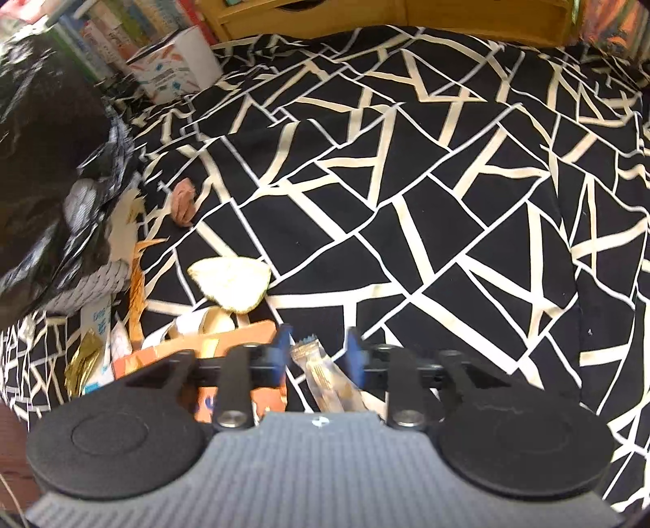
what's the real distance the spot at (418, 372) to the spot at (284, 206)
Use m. roughly 0.195 m
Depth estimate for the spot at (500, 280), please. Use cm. roughly 18.4 cm
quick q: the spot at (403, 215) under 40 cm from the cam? yes
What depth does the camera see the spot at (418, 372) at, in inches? roughly 3.1 in
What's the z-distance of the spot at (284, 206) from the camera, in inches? roughly 9.8 in
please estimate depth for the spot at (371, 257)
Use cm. roughly 21.4 cm
